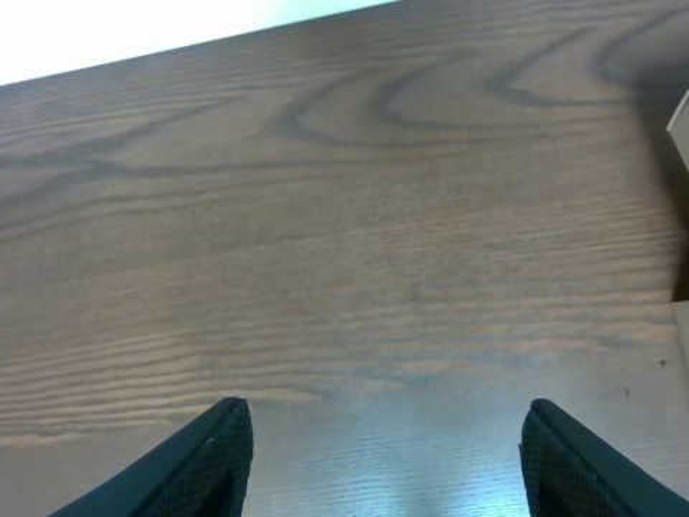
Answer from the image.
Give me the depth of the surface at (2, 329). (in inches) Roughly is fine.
About 18 in
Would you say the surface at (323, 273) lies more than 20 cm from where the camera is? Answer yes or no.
Yes
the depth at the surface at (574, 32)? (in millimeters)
About 410 mm
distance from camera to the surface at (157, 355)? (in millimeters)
About 437 mm
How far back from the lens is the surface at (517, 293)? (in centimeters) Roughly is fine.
About 39 cm
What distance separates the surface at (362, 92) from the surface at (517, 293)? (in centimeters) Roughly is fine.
About 23 cm
